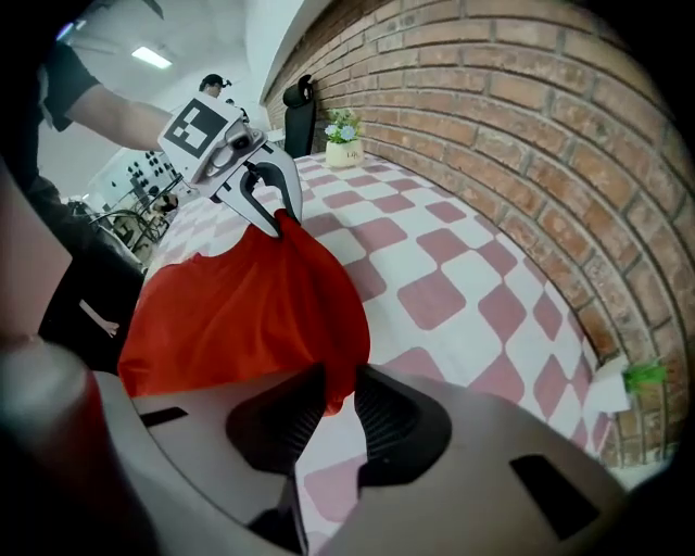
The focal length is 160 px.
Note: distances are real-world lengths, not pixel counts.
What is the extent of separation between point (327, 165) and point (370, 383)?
0.616 meters

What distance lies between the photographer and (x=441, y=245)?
241mm

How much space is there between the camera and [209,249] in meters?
0.288

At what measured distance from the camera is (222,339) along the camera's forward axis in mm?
151

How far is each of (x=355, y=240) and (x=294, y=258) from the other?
12.1cm

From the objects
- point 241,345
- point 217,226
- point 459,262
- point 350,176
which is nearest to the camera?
point 241,345

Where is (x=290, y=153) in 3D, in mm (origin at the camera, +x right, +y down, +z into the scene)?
(-362, -898, 926)

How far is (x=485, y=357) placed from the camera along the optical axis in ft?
0.471

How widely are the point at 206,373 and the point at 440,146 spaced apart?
1.971 ft

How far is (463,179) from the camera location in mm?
291

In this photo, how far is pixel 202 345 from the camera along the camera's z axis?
147 millimetres

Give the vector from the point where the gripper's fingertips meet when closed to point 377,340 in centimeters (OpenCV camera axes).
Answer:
(4.4, 0.8, 6.3)

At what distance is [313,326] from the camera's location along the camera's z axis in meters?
0.131

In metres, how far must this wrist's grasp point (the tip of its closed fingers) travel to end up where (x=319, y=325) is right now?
0.034

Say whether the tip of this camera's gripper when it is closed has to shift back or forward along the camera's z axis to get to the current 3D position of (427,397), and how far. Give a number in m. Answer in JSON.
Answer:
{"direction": "back", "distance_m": 0.050}

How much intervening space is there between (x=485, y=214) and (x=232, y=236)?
1.806 feet

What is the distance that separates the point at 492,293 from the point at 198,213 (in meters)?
0.762

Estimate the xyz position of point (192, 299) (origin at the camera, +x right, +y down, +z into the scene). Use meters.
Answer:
(-0.214, 0.022, 0.185)

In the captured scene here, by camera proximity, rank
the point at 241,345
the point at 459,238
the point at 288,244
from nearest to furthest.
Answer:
the point at 241,345 → the point at 288,244 → the point at 459,238

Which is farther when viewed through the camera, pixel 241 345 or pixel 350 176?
pixel 350 176

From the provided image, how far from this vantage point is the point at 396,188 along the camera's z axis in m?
0.357

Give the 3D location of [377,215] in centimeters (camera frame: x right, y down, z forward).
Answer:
(6.5, -13.0, 29.4)

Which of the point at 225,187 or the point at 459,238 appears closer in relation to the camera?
the point at 225,187

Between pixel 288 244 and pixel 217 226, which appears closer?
pixel 288 244

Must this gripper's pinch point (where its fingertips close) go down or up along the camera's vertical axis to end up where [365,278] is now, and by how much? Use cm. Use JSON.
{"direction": "up", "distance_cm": 6.0}

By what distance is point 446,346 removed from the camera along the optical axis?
0.158 meters

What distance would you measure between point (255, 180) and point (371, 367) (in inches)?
9.83
